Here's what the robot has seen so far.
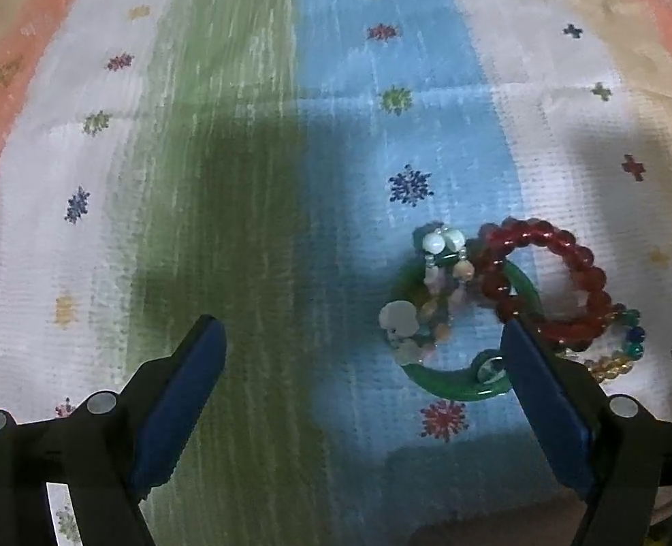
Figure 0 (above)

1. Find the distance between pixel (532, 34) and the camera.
0.236 m.
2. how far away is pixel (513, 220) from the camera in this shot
0.200 m.
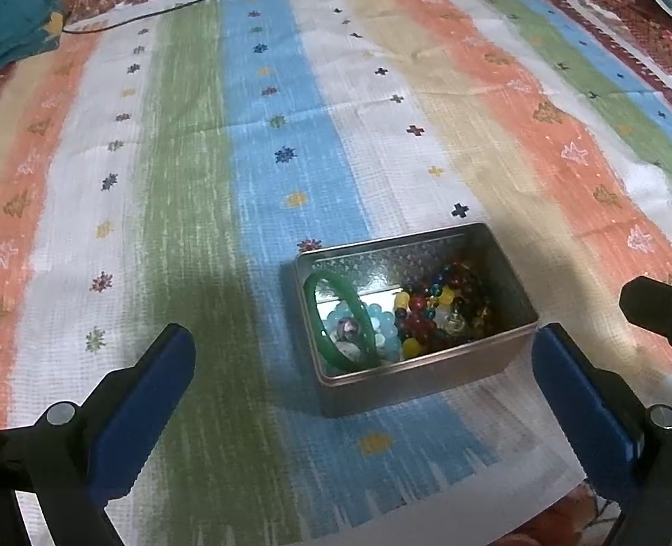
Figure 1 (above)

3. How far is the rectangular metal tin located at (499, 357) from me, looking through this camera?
0.258 m.
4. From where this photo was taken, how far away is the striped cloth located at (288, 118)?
0.441 m.
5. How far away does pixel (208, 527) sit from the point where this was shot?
0.221 m.
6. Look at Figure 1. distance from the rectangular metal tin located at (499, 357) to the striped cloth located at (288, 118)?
0.334 m.
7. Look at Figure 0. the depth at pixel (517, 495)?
0.165 m.
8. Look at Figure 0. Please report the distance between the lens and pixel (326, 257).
0.202 m.
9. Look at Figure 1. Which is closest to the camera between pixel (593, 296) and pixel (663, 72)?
Pixel (593, 296).
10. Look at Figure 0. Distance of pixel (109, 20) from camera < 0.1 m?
No.
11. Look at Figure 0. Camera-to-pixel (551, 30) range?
0.237 m.
